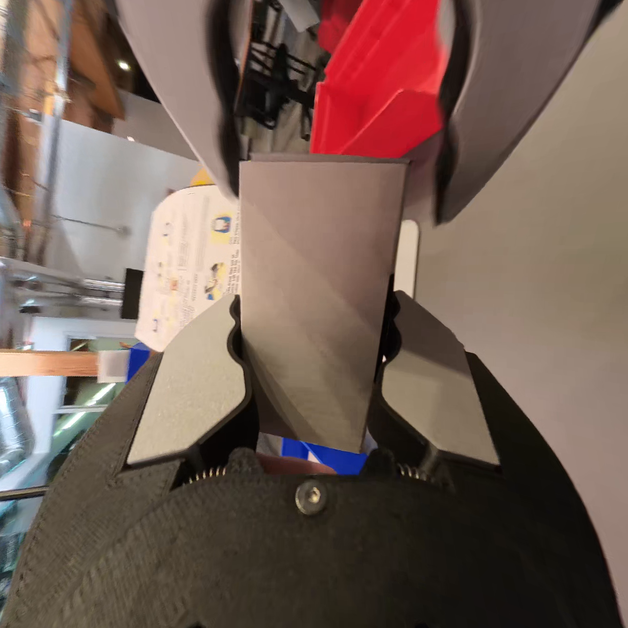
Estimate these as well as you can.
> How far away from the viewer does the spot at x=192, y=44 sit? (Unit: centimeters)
6.4 centimeters
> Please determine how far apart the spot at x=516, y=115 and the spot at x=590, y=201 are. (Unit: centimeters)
24.4 centimeters
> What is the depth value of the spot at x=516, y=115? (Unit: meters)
0.064 meters
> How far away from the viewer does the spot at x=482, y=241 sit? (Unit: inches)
11.9 inches
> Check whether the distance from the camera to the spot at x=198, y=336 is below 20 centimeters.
yes
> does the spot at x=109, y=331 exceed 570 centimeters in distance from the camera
no
